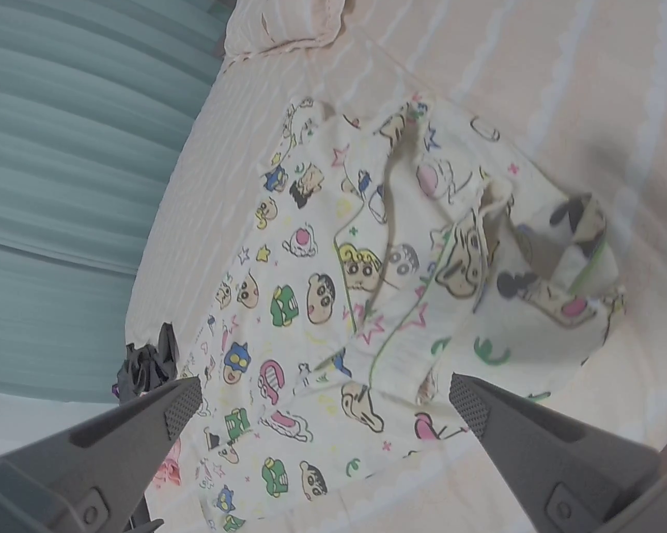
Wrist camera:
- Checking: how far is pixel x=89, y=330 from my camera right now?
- 143.0 cm
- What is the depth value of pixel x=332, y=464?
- 21.4 cm
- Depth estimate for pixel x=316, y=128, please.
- 25.4 cm
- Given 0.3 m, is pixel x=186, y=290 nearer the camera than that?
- No
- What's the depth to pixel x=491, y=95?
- 17.7 cm
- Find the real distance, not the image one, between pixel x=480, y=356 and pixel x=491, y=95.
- 20.0 cm
